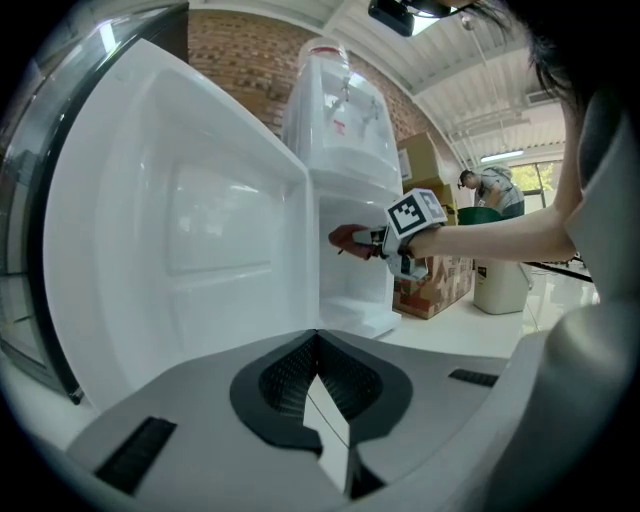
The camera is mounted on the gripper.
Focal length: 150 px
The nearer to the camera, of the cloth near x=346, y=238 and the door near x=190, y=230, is the door.
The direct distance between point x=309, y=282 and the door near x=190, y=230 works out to 19.9 centimeters.
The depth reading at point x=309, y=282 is 26.9 centimeters.
